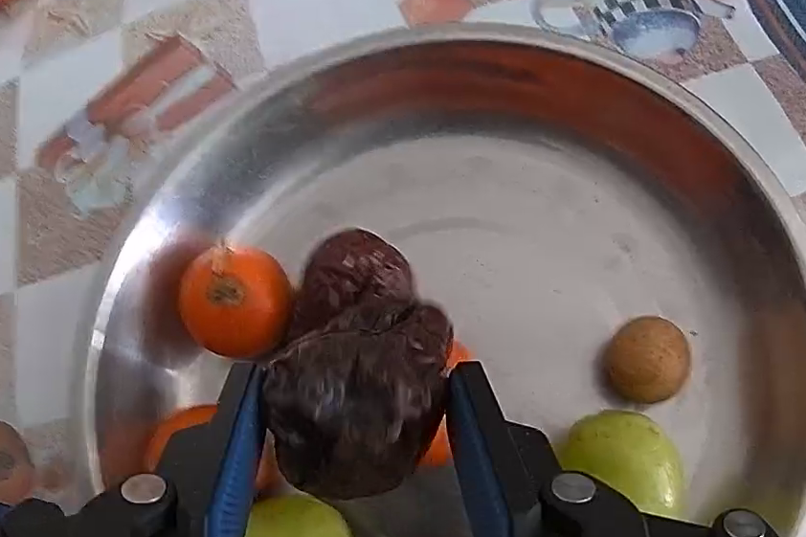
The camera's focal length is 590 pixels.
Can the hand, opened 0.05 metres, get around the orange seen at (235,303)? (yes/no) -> yes
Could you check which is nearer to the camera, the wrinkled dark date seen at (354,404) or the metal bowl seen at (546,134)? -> the wrinkled dark date
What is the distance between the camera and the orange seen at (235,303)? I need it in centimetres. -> 16.9 centimetres
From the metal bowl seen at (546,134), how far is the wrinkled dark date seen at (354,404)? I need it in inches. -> 5.2 inches
